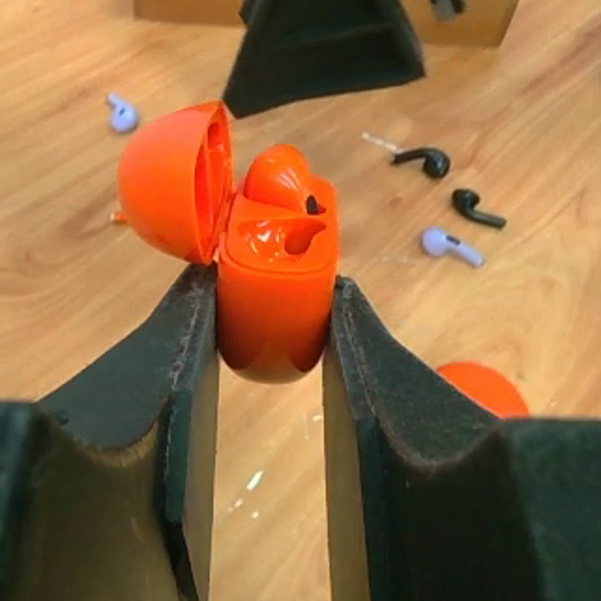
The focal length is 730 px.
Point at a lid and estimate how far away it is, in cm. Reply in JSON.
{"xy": [176, 161], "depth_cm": 12.2}
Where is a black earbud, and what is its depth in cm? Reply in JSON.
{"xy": [467, 199], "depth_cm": 40.1}
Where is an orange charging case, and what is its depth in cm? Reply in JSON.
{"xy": [268, 231], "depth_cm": 12.8}
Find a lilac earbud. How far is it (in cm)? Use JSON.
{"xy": [439, 244], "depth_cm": 37.4}
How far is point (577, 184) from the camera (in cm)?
43.4
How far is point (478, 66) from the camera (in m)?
0.509
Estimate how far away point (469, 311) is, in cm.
35.6
